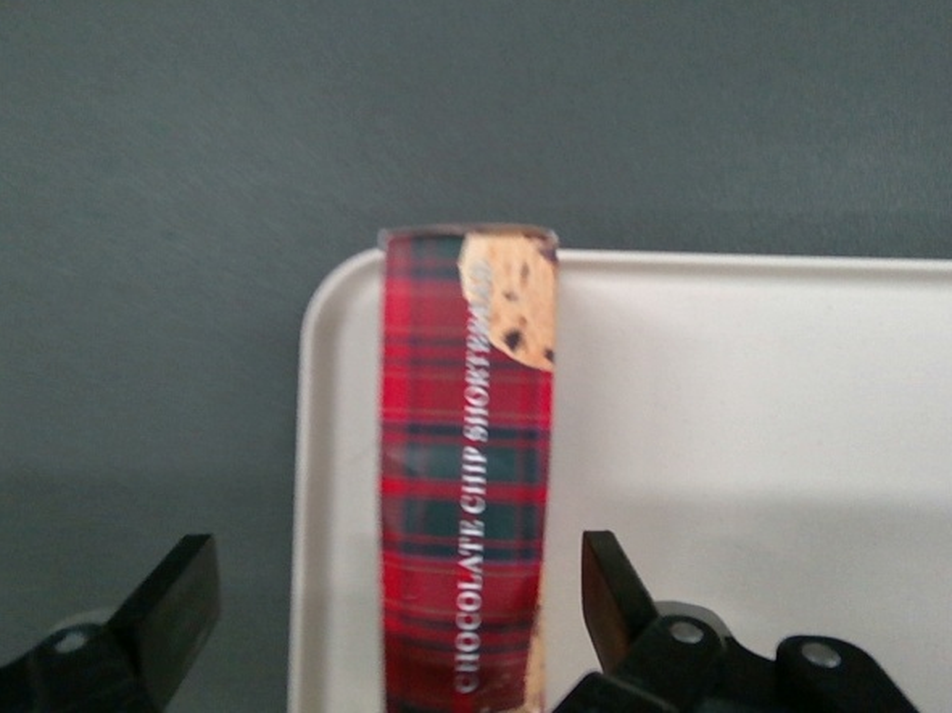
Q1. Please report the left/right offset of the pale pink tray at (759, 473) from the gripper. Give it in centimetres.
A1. 12 centimetres to the right.

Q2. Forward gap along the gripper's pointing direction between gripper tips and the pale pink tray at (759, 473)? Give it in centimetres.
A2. 5 centimetres.

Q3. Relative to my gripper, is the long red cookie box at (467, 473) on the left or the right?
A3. Right.

